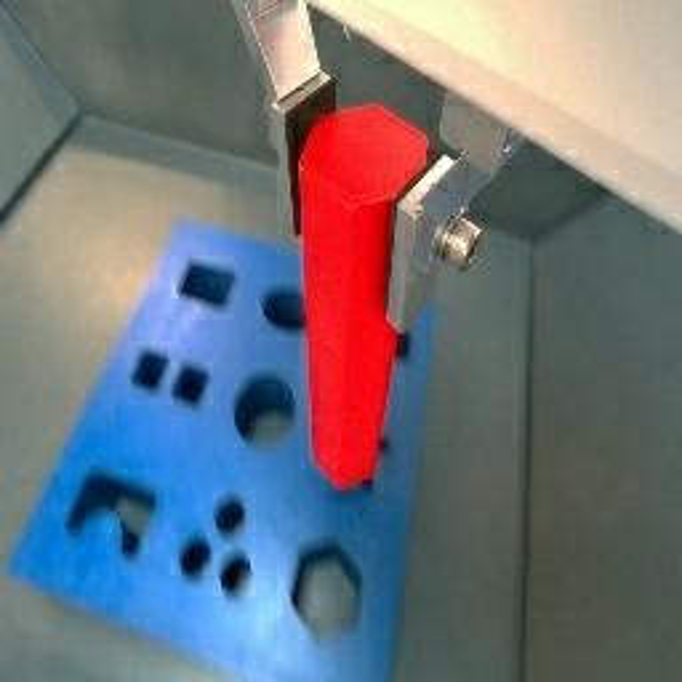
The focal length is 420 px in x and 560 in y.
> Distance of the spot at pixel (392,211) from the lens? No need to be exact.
11 centimeters
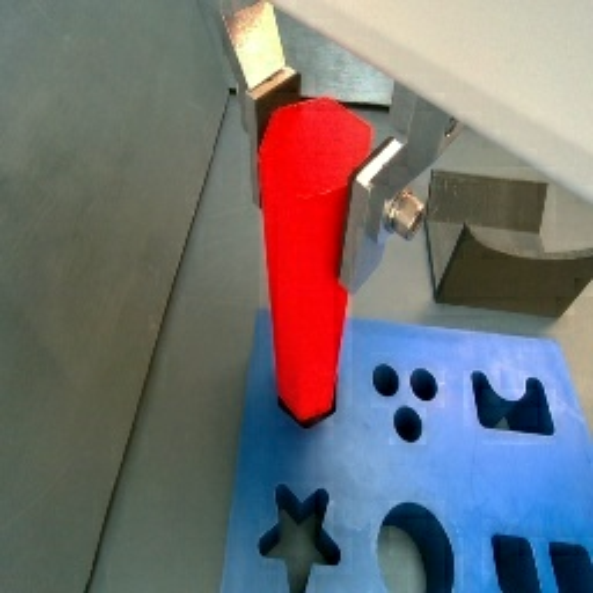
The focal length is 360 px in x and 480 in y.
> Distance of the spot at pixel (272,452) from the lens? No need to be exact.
23 centimeters
